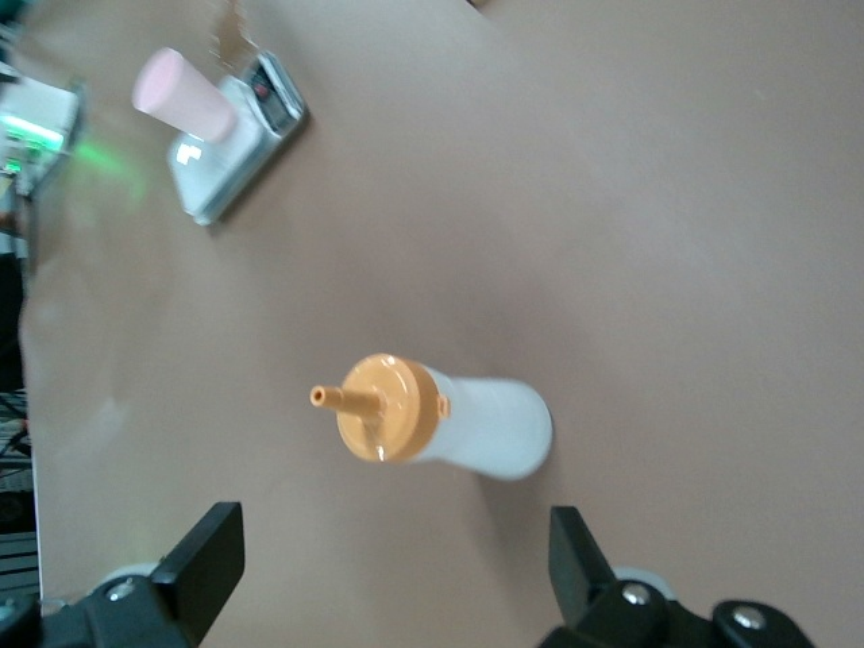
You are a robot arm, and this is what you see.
Q: Please work out how wide the pink cup is. Report lengths in m. Answer in JSON.
A: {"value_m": 0.067}
